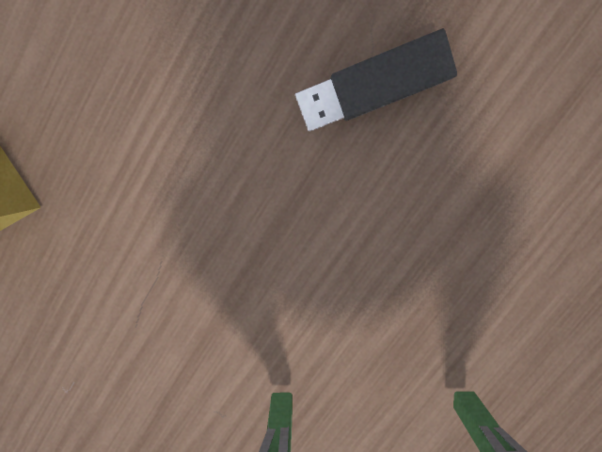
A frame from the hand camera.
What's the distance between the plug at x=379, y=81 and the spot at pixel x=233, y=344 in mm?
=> They're about 103 mm apart.
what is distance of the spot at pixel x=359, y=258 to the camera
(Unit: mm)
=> 131 mm, roughly.
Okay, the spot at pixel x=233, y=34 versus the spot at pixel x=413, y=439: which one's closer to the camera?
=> The spot at pixel x=233, y=34 is nearer.
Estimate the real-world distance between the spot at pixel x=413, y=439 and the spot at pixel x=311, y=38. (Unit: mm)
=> approx 149 mm
